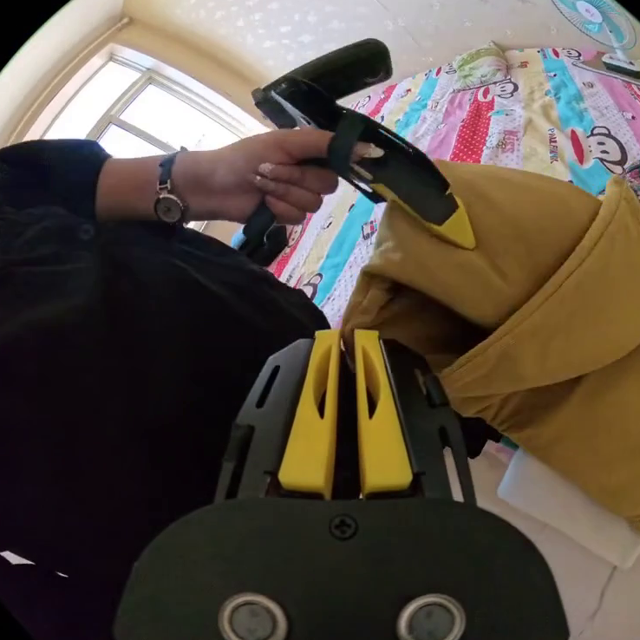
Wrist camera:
Operator: Estimate the true distance between the spot at (235,526) and the spot at (487,155). In inches, please.
Robot: 26.9 inches
Operator: What depth does the camera see the spot at (441,519) at (inches)?
Robot: 1.5 inches
Operator: Could you estimate how far the spot at (487,155) is from the camera (inches)?
Robot: 15.8 inches
Operator: Need depth of the spot at (235,526) from the camera. In inches, please.
Robot: 1.6 inches
Operator: how far is the spot at (441,519) from the spot at (271,526) in real life
In inches, please.
Robot: 1.5 inches
